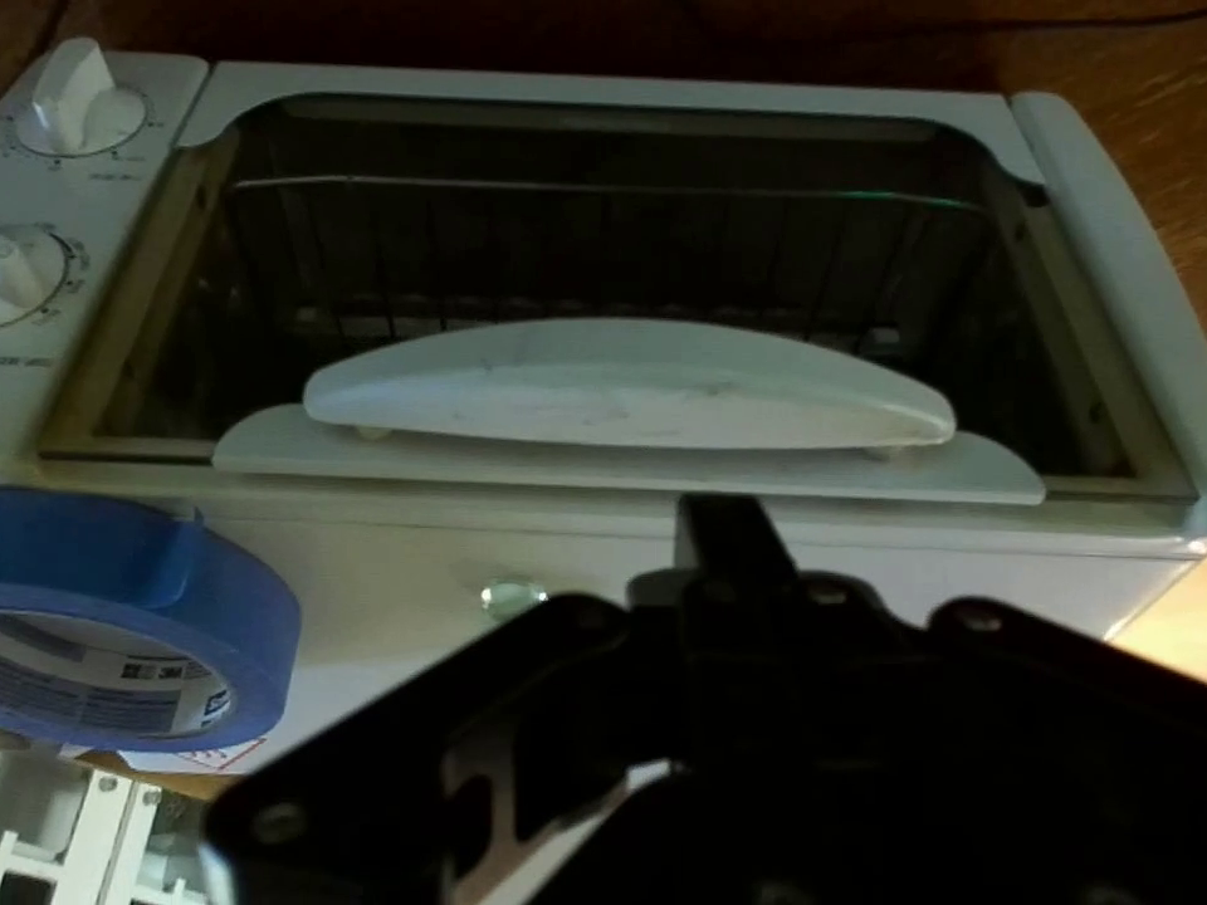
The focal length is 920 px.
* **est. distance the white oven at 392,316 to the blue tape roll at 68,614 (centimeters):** 19
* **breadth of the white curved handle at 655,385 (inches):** 1
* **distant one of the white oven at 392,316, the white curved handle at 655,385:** white oven
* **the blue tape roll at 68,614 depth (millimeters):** 215
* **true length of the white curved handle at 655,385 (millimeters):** 140
